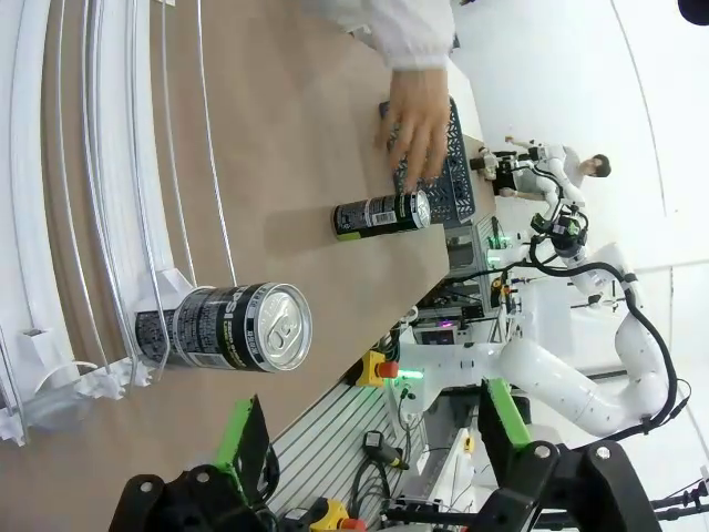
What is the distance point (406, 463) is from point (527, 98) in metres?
4.39

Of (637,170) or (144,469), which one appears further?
(637,170)

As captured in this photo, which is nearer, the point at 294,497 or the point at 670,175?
the point at 294,497

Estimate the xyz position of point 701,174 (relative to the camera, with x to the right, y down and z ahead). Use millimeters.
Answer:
(3778, -1258, 3178)

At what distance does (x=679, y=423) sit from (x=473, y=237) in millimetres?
2767

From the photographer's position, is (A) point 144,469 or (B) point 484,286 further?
(B) point 484,286

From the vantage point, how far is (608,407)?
0.80 meters

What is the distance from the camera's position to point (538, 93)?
3.95m

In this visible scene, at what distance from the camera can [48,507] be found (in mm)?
193

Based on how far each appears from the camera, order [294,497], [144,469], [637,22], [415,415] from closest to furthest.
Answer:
[144,469], [294,497], [415,415], [637,22]

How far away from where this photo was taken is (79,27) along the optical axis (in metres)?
0.23

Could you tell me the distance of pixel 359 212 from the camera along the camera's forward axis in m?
0.58

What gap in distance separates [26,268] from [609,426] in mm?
1067

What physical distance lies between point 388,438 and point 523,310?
192.9 cm

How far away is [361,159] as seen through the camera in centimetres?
70.9

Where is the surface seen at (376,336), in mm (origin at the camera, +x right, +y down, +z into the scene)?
(24, 86, 698)

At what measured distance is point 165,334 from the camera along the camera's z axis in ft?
0.88

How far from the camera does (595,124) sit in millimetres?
3720

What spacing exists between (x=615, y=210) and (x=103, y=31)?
185.39 inches

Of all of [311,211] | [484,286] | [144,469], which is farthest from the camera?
[484,286]

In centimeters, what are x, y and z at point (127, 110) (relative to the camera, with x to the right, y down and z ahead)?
(-20.7, -15.6, 28.7)

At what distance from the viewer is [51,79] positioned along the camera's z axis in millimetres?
217

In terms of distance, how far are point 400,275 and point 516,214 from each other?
352.4 cm
